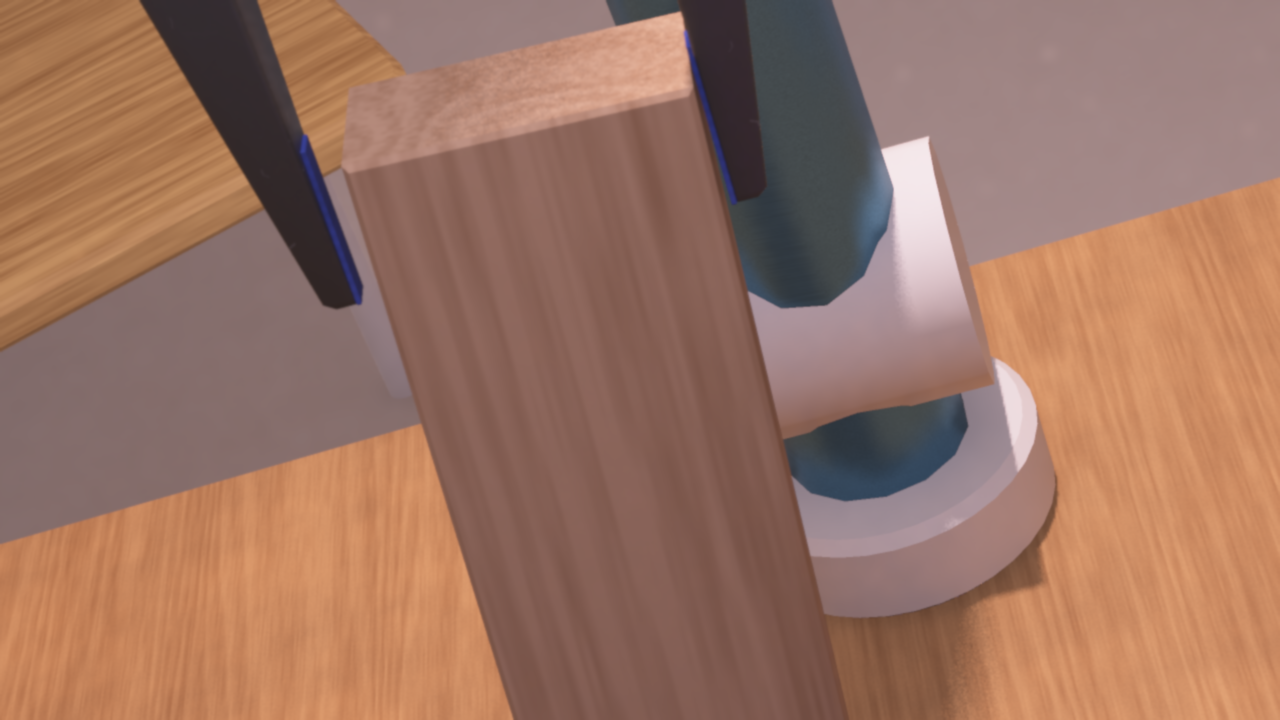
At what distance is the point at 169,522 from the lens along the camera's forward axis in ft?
3.595

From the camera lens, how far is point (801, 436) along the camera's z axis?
0.917m

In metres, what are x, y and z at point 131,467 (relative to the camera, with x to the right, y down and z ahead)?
(-0.418, 0.088, 2.350)

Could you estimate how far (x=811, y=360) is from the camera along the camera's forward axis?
0.879 metres

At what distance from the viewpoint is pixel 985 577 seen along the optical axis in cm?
92.3

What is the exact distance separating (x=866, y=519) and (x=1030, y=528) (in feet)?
0.184

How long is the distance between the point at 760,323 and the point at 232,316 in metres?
1.654

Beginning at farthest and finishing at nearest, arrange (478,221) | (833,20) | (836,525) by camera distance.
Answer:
(836,525), (833,20), (478,221)

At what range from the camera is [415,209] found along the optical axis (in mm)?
447

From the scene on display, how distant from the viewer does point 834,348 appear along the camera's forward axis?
2.877 feet

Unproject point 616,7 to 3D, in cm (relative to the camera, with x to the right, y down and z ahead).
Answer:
(-0.7, -10.0, 81.0)

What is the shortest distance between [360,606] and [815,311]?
0.235 m

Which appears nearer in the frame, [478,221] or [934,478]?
[478,221]

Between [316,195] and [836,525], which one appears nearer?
[316,195]

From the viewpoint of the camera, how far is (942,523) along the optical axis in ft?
2.977

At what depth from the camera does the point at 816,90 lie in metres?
0.825

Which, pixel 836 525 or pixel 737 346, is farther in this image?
pixel 836 525

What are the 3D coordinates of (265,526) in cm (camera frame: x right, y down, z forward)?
(-14.1, 6.3, 107.5)

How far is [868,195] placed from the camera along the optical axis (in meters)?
0.859

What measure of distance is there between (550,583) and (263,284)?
2053mm

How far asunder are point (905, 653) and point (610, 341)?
473 mm

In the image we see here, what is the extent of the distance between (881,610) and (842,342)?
10.0 centimetres

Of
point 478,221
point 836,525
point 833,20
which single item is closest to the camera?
point 478,221
